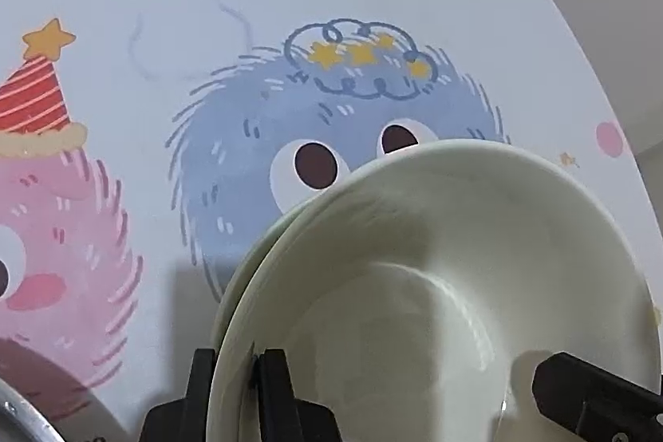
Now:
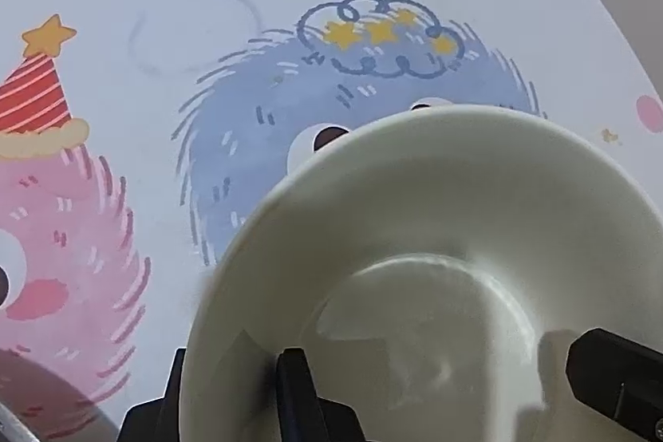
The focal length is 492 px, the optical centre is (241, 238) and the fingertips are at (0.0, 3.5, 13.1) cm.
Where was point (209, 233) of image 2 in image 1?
[197, 235]
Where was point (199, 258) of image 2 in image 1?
[188, 257]
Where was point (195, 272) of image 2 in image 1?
[184, 270]
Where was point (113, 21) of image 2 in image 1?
[111, 27]
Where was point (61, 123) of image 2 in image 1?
[61, 125]
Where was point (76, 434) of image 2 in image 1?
[71, 417]
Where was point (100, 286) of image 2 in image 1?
[96, 281]
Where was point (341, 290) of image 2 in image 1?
[325, 300]
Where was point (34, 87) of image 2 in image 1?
[34, 89]
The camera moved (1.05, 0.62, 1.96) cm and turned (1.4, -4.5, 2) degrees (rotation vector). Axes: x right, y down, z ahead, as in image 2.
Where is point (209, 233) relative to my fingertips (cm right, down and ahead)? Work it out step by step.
Same point in image 1: (197, 235)
Lens distortion: small
Without the rotation = (197, 235) rotated by (-1.4, 4.5, -2) degrees = (236, 248)
Parallax in x = 236 - 209 = 27 px
Pixels from centre = 236 - 241 = -5 px
Depth = (focal length × move right - pixels from centre × move ahead) / parallax = (492 × 1.05 - (-5) × 1.96) / 27 = (516.6 - (-9.8)) / 27 = 526.4 / 27 = 19.5 cm
Right of the camera = (x - centre x) × depth / focal length = (209 - 241) × 19.5 / 492 = -1.3 cm
Down from the camera = (y - centre y) × depth / focal length = (233 - 238) × 19.5 / 492 = -0.2 cm
Offset = (right, down, depth) - fingertips = (-1.3, -0.2, 19.5) - (0.0, 3.5, 13.1) = (-1.3, -3.7, 6.4) cm
Is that point where the fingertips would close? no
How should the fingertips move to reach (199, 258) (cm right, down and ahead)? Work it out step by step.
Same point in image 1: (188, 257)
Lens distortion: small
Without the rotation = (188, 257) rotated by (-1.4, 4.5, -2) degrees = (228, 270)
Parallax in x = 228 - 199 = 29 px
Pixels from centre = 228 - 241 = -13 px
Depth = (focal length × move right - pixels from centre × move ahead) / parallax = (492 × 1.05 - (-13) × 1.96) / 29 = (516.6 - (-25.48)) / 29 = 542.08 / 29 = 18.7 cm
Right of the camera = (x - centre x) × depth / focal length = (199 - 241) × 18.7 / 492 = -1.6 cm
Down from the camera = (y - centre y) × depth / focal length = (258 - 238) × 18.7 / 492 = 0.8 cm
Offset = (right, down, depth) - fingertips = (-1.6, 0.8, 18.7) - (0.0, 3.5, 13.1) = (-1.6, -2.7, 5.6) cm
Is that point where the fingertips would close? no
